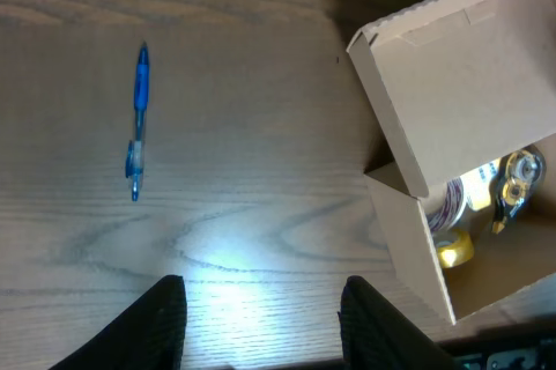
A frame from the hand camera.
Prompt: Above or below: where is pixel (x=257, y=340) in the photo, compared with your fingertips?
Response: Below.

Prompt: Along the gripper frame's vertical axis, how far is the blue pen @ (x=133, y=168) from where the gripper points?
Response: 90 mm down.

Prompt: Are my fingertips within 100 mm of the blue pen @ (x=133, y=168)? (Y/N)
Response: N.

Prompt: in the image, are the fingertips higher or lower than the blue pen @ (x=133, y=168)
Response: Lower.

